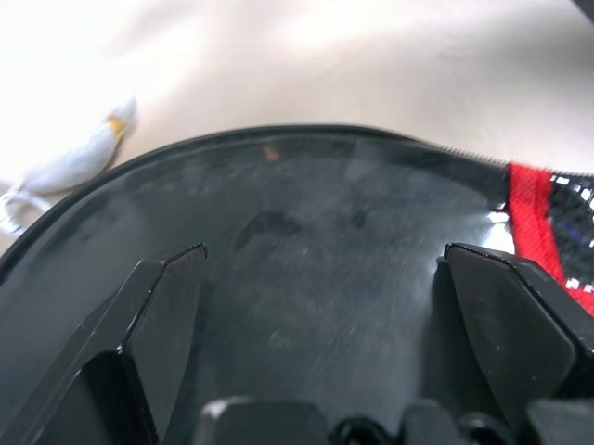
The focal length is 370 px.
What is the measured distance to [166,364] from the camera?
2.79 inches

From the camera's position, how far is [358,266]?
0.354ft

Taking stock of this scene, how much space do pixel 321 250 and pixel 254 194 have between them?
34mm

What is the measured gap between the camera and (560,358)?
0.197 ft

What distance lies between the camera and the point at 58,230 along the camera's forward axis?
12.8 cm

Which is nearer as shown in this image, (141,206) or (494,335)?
(494,335)

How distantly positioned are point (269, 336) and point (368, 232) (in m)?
0.044

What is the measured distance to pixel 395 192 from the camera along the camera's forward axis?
0.400 ft

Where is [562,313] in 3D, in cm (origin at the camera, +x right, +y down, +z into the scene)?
(4.5, 1.5, 6.2)

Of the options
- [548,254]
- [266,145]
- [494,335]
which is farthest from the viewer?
[266,145]

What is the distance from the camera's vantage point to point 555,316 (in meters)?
0.062

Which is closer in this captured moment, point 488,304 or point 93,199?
point 488,304

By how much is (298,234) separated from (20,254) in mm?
94

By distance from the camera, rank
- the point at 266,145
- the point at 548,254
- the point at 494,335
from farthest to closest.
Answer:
1. the point at 266,145
2. the point at 548,254
3. the point at 494,335

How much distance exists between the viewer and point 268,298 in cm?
10.4

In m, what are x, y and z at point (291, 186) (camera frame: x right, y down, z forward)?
(-0.002, -0.013, 0.131)

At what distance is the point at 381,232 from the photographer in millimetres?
114

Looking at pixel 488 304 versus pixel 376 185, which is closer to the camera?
pixel 488 304

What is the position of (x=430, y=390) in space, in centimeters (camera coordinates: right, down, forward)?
(3.1, 3.9, 8.4)

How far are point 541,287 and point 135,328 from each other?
73 mm

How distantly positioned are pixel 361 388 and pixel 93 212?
0.109 m

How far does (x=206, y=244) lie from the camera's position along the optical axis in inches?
4.69

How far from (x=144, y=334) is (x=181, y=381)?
0.024 m
